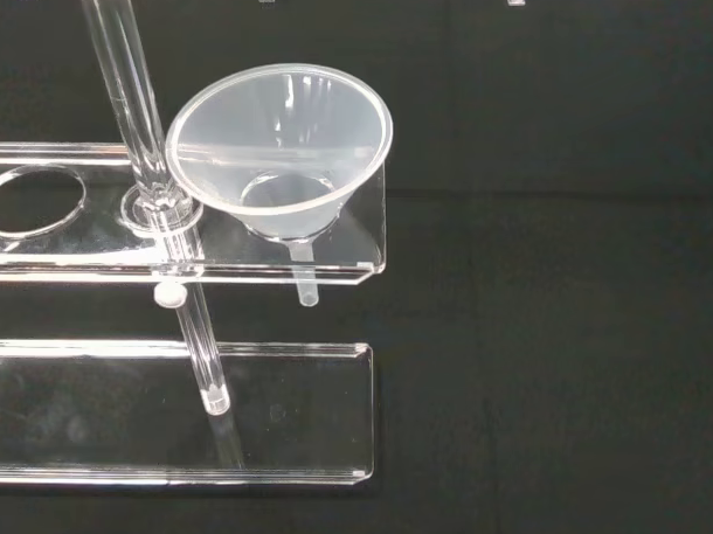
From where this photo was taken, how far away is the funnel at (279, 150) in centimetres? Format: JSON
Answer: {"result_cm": 32.1}
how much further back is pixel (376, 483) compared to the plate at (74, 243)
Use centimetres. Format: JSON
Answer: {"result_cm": 12.4}
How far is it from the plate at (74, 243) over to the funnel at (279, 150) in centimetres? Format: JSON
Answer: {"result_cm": 9.6}
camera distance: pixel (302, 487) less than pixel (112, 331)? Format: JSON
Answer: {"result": true}
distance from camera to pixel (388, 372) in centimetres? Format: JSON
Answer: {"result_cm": 47.8}
